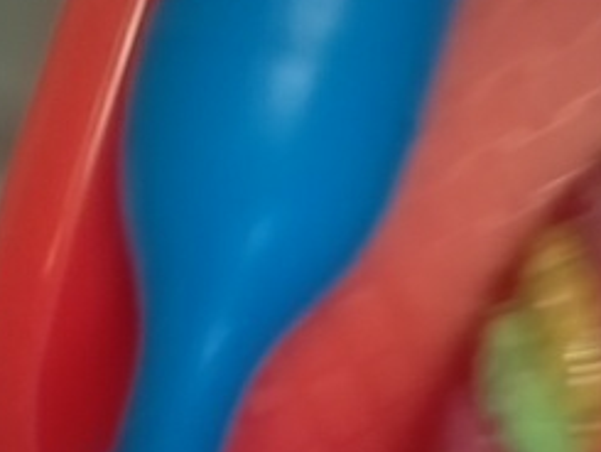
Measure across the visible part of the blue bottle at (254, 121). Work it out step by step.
Physical span ~ 3.0 cm
Edges: (137, 82), (400, 170)
Span in pixels = sqrt((400 - 137)**2 + (170 - 82)**2) = 277 px
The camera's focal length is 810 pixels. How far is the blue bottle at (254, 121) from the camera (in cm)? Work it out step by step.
Distance from the camera = focal length * physical span / span in pixels = 810 * 3.0 / 277 = 8.8 cm
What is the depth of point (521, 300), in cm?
9.3
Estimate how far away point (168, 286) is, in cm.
8.6
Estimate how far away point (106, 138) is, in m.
0.093
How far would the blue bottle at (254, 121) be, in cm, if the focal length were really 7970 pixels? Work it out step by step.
Distance from the camera = focal length * physical span / span in pixels = 7970 * 3.0 / 277 = 86.3 cm
